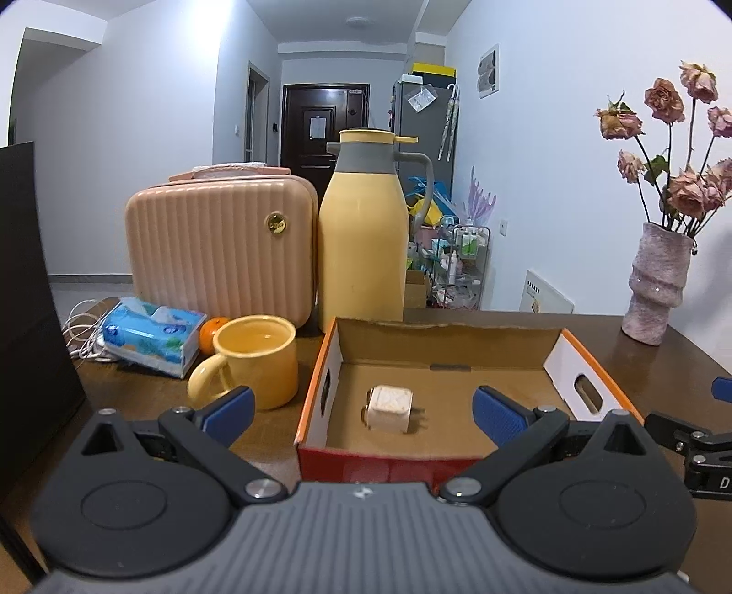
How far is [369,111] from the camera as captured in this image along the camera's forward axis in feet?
13.376

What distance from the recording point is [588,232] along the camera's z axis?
41.54 inches

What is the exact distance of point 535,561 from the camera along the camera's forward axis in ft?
0.122

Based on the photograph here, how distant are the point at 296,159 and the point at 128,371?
4.516 metres

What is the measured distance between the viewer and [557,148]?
3.917 ft

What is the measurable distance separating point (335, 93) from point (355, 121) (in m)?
0.503

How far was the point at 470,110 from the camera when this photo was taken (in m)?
2.266

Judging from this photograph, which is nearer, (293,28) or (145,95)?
(145,95)

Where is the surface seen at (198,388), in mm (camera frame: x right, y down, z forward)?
(-167, 85, 310)

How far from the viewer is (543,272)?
1.392 meters

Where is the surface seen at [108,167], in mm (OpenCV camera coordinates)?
(-2272, -1227, 2221)

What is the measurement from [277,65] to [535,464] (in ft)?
16.374

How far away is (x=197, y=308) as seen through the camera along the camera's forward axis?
487mm

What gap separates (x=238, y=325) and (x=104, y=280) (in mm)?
3279

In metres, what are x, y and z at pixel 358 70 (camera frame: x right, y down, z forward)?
(-0.082, -3.164, 3.822)

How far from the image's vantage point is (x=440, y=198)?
2370mm

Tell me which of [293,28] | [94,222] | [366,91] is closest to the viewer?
[94,222]

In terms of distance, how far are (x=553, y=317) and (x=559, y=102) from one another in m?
1.108

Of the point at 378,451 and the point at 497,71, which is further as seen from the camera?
the point at 497,71

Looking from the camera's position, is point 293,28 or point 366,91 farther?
point 366,91

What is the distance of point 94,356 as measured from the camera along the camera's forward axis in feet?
1.302

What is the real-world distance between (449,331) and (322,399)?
19.4cm

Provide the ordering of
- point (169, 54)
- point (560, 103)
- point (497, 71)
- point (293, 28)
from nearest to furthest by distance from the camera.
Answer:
point (560, 103)
point (497, 71)
point (169, 54)
point (293, 28)
